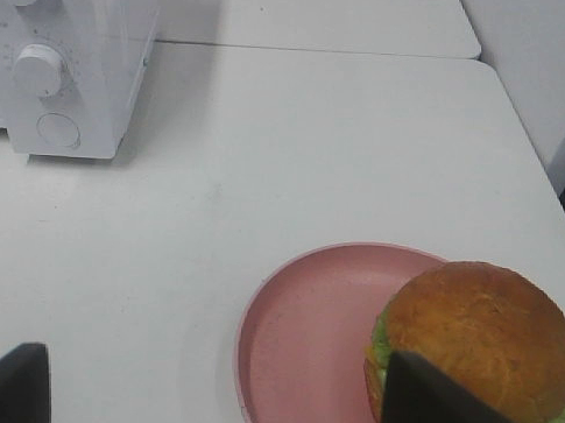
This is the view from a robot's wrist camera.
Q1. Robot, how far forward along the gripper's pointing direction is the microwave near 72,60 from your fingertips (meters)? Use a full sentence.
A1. The along-axis distance from the fingertips to the microwave near 72,60 works out to 0.367 m.

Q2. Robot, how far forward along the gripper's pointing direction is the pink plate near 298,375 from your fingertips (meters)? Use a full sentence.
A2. The along-axis distance from the fingertips to the pink plate near 298,375 works out to 0.232 m.

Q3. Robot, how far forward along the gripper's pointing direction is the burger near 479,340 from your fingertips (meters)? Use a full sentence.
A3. The along-axis distance from the fingertips to the burger near 479,340 works out to 0.164 m.

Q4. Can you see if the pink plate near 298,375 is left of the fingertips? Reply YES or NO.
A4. NO

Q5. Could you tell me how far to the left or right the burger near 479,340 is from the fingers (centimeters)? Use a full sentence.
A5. The off-center distance of the burger near 479,340 from the gripper centerline is 13.7 cm right.

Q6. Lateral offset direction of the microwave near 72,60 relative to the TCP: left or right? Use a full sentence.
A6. Relative to the end effector, the microwave near 72,60 falls on the left.

